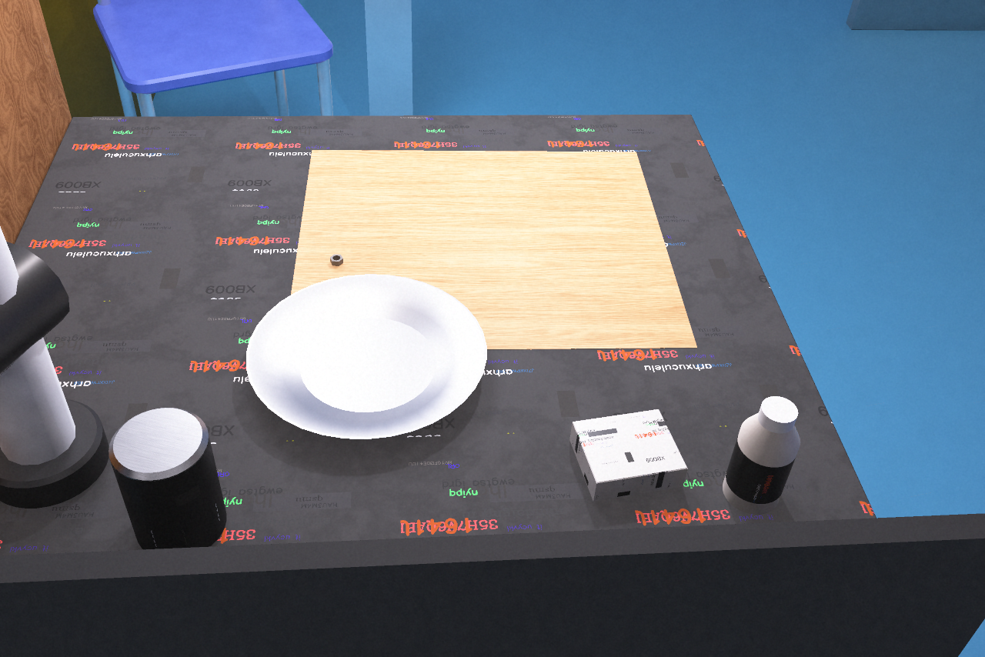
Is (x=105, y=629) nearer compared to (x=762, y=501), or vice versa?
(x=105, y=629)

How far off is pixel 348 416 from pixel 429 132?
529mm

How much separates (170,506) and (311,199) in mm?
524

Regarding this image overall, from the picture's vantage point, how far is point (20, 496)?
2.663 feet

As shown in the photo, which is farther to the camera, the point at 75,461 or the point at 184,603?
the point at 75,461

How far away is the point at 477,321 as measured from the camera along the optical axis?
3.263 ft

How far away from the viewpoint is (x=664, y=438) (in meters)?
0.883

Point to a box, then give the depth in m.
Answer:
(627, 455), 0.866 m

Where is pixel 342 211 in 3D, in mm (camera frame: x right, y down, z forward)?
(-179, -139, 1164)

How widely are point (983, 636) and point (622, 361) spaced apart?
103.9 centimetres

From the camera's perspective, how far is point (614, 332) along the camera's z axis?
1.025 meters

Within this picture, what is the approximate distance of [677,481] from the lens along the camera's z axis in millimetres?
868

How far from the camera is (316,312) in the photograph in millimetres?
1011

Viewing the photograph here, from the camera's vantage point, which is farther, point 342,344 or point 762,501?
point 342,344

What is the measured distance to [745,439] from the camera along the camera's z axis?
0.818m

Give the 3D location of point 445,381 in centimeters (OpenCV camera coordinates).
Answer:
(-4.6, 5.2, 94.7)

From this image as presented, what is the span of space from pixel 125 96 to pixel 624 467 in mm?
1914

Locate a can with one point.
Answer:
[168,479]

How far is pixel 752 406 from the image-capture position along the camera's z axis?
0.954m
